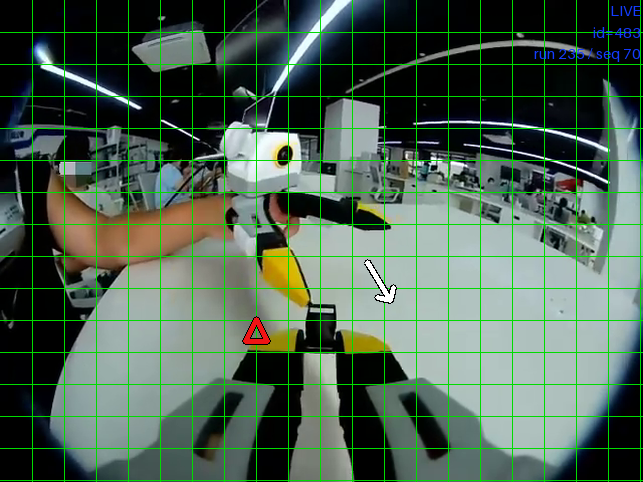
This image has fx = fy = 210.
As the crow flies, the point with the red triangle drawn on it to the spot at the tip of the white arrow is 15 cm.
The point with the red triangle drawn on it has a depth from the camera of 18 cm.
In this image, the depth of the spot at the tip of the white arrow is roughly 23 cm.
